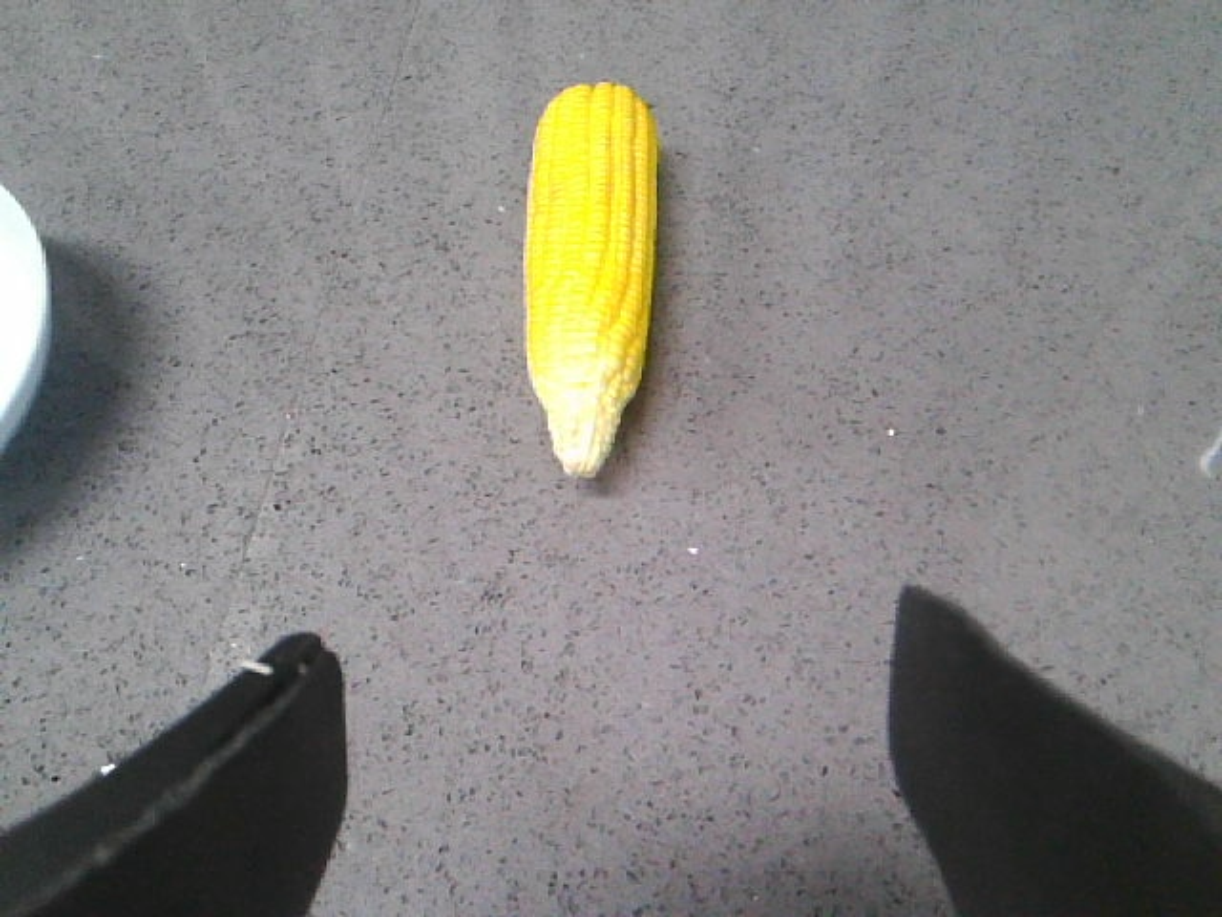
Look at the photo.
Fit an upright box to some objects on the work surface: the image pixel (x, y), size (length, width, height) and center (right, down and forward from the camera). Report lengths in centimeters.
- yellow corn cob: [592, 190]; [17.0, 4.8, 4.5]; [-0.8, -6.7, 35.2] cm

